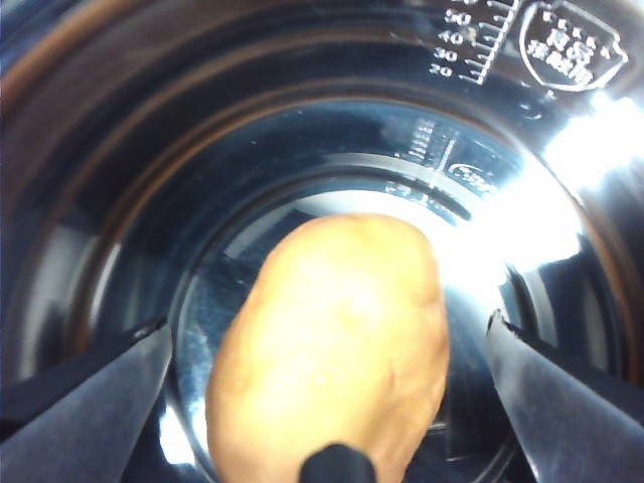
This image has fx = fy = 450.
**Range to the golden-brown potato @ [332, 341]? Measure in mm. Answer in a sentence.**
From where the picture was taken, the golden-brown potato @ [332, 341] is about 100 millimeters away.

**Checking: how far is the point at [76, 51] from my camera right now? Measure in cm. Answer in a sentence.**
The point at [76, 51] lies at roughly 10.6 centimeters from the camera.

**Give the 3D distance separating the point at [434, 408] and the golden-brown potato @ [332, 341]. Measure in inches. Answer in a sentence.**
The segment joining the point at [434, 408] and the golden-brown potato @ [332, 341] has a length of 1.3 inches.

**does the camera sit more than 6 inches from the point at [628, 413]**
Nope.

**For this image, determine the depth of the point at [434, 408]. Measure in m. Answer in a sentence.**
From the viewpoint of this photo, the point at [434, 408] is 0.110 meters away.

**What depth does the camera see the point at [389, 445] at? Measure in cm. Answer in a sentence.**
The estimated depth of the point at [389, 445] from the camera is 10.1 centimeters.

